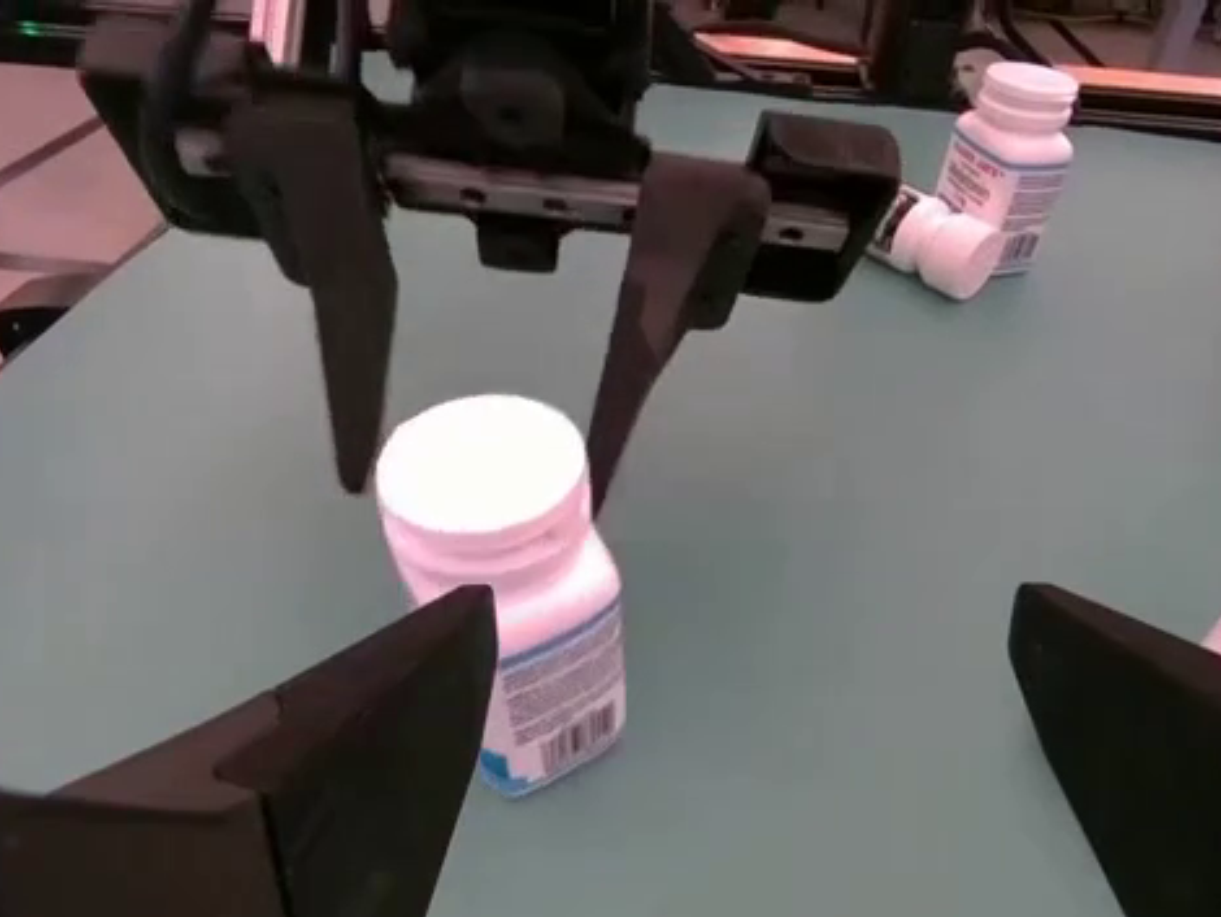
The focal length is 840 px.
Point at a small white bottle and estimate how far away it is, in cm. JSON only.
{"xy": [1006, 167], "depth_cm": 35.8}
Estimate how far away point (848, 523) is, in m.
0.269
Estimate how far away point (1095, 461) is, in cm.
29.9
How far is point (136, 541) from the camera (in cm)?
24.3
